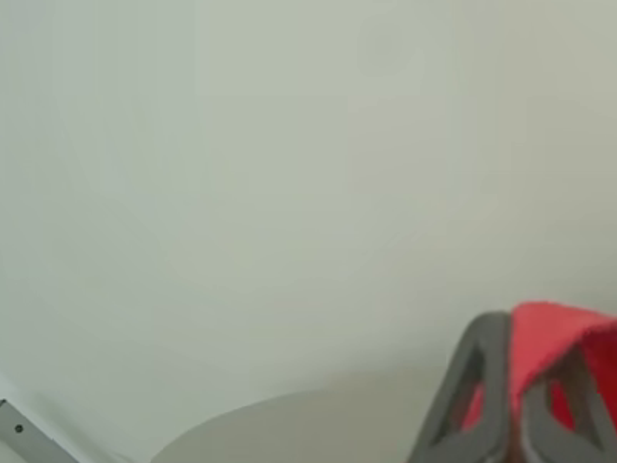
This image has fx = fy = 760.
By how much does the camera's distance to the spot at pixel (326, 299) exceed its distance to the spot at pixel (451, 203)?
15 cm

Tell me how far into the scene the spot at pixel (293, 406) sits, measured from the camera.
67 cm

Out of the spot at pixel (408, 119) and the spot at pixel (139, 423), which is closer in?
The spot at pixel (408, 119)

